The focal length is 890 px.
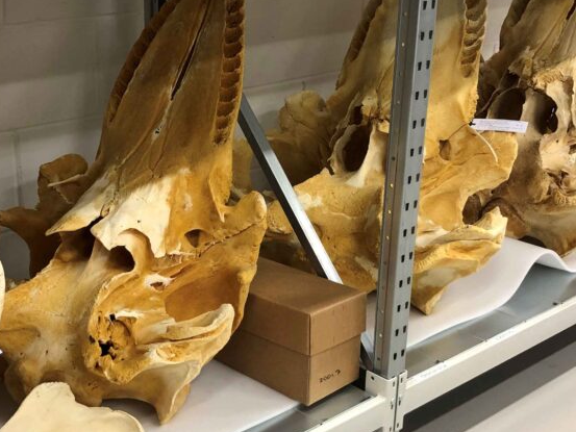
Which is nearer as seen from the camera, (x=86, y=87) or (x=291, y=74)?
(x=86, y=87)

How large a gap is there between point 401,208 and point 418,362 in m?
0.30

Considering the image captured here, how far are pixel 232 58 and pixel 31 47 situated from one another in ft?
1.36

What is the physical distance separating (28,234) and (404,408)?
65cm

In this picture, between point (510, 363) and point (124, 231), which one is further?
point (510, 363)

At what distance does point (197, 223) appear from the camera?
128 centimetres

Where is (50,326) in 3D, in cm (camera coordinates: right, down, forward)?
(-32, 15, 116)

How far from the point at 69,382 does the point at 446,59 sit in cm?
88

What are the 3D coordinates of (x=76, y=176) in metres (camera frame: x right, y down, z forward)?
(-0.32, -0.06, 1.31)

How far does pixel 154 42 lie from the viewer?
4.27 feet

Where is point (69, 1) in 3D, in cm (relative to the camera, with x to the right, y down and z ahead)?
(-38, -37, 151)

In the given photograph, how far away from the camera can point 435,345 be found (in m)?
1.53

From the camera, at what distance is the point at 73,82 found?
1560mm

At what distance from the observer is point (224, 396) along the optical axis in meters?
1.33

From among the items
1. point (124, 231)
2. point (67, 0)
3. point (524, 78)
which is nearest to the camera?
point (124, 231)

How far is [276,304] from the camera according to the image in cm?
130

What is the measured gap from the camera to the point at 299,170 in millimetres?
1696

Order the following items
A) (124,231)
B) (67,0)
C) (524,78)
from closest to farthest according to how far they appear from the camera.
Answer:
1. (124,231)
2. (67,0)
3. (524,78)

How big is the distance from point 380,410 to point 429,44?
1.82 feet

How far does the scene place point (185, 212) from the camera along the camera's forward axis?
1.27 m

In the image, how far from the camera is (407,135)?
1266 mm

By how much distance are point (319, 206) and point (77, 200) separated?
42cm
